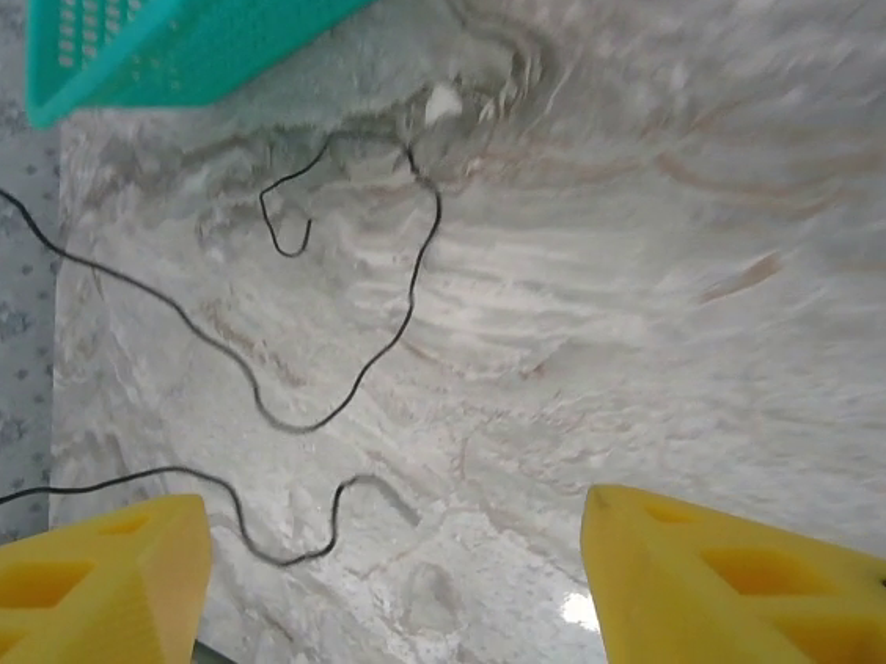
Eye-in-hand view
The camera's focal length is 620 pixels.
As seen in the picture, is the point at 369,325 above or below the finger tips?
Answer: above
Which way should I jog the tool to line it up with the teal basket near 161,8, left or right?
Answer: left
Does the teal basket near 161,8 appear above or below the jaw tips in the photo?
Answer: above
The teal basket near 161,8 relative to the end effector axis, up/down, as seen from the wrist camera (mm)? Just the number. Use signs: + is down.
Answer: -69
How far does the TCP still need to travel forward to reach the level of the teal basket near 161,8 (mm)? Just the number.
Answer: 206
